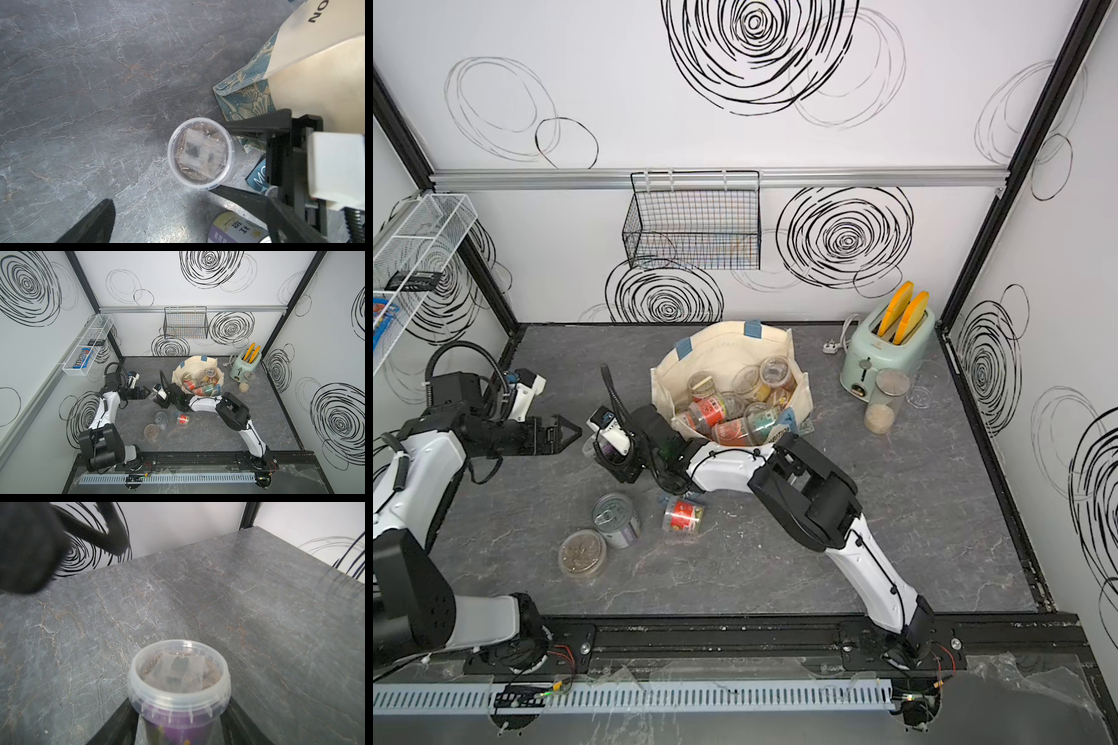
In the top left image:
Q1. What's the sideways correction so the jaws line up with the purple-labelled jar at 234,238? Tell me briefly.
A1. 0.057 m right, approximately.

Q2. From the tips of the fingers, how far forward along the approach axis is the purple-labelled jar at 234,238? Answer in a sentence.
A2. I'd say 0.056 m.

